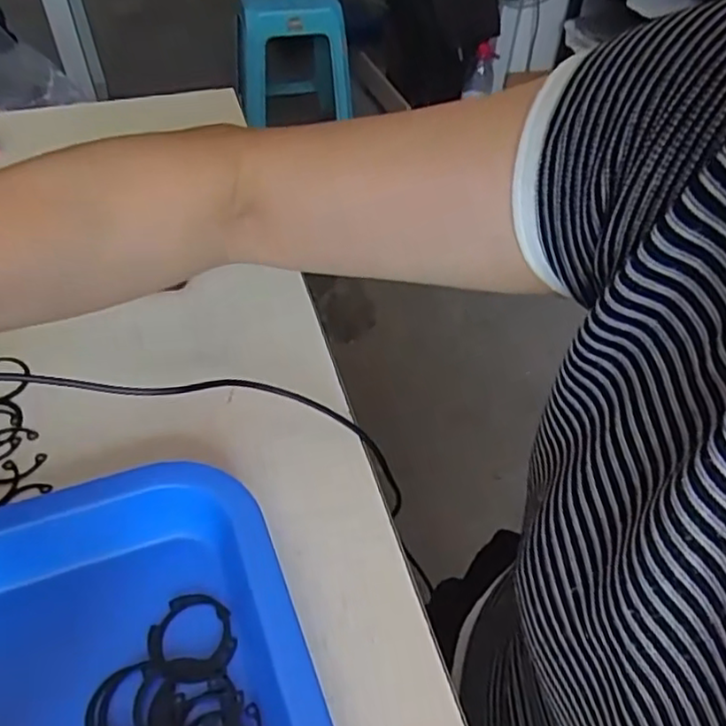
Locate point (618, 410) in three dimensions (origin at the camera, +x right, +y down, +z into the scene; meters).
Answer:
(0.096, 0.018, 0.245)

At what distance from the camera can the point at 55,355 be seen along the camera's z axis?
0.392 metres

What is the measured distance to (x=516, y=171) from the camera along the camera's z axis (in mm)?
244

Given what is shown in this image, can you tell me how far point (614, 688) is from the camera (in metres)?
0.225

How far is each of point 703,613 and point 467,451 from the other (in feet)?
4.214

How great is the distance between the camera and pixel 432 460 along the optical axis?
145.8 cm

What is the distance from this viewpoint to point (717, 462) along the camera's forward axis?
0.607 ft

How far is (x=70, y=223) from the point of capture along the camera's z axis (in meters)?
0.268

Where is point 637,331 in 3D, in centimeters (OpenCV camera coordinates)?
(9.7, -1.1, 23.1)

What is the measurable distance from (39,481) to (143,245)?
14.7 cm

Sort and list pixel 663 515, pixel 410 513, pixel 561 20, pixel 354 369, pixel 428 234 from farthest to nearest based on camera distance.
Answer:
pixel 561 20 > pixel 410 513 > pixel 354 369 > pixel 428 234 > pixel 663 515

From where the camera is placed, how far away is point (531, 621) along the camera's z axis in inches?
10.42

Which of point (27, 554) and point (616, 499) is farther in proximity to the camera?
point (27, 554)

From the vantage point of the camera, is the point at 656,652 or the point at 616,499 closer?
the point at 656,652

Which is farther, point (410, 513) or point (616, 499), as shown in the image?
point (410, 513)

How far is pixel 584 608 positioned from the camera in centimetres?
23.9

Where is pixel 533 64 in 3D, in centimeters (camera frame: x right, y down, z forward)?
(50.8, -89.1, 194.8)

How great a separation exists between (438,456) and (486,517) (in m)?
0.203

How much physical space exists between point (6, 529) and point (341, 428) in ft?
0.558

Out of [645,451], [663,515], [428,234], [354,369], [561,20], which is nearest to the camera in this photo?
[663,515]

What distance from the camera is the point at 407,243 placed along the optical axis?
0.296 metres

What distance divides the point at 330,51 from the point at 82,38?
64.2 centimetres

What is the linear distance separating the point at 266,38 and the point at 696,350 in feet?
5.391
